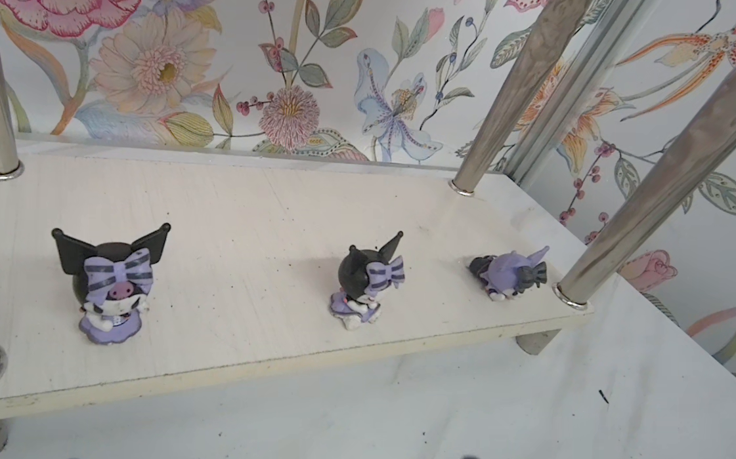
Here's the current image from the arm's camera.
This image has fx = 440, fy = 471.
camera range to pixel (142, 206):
0.30 metres
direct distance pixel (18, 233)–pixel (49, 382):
0.11 metres
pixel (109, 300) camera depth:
0.19 metres
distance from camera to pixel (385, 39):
0.62 metres
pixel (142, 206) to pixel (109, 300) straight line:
0.13 metres
